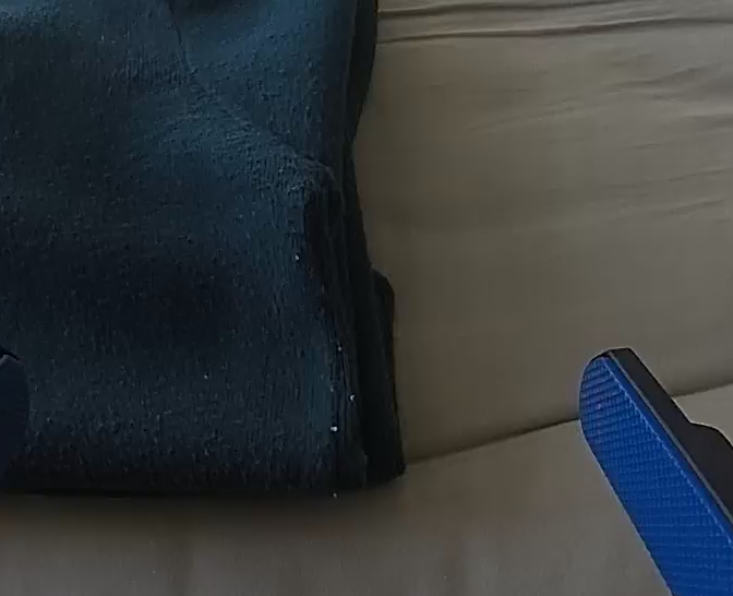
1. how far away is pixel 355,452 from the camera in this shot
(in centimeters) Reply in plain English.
Estimated at 18.7 cm.
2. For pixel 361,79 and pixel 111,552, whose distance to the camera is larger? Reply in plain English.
Pixel 361,79 is further away.
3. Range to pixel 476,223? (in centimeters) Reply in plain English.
Roughly 24.6 cm from the viewpoint.
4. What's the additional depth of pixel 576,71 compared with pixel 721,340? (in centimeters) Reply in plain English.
5.6 cm, approximately.
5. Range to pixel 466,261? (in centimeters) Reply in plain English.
24.0 cm.
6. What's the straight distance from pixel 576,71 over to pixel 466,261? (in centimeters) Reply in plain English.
My estimate is 10.9 cm.
